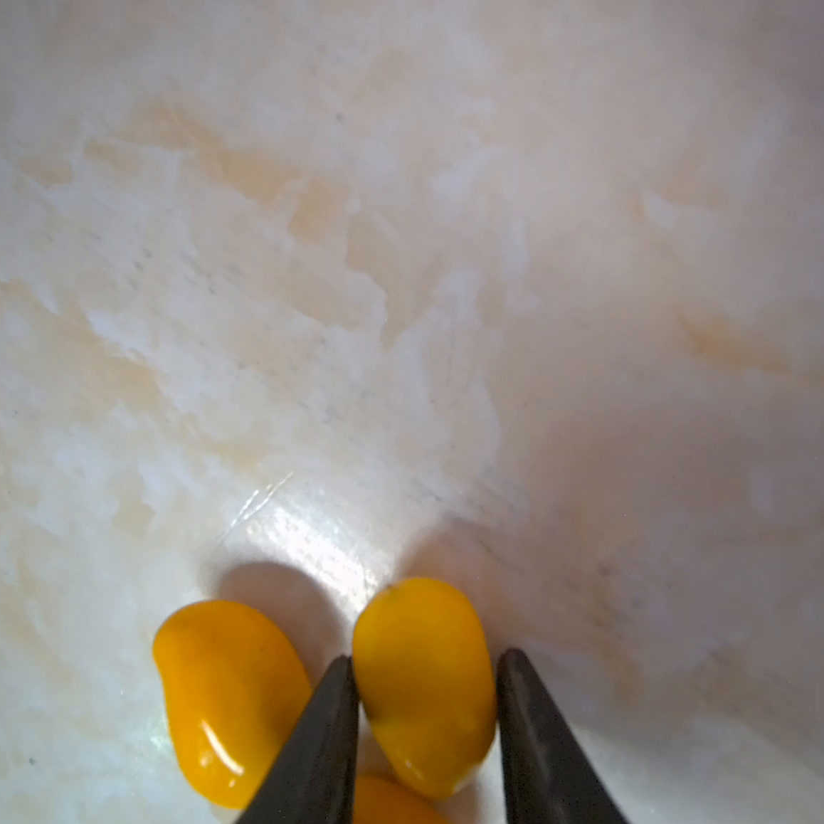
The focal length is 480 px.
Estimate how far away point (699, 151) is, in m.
0.08
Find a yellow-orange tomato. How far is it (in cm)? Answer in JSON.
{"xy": [423, 662], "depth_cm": 8.5}
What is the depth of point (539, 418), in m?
0.09
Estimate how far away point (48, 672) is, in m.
0.12
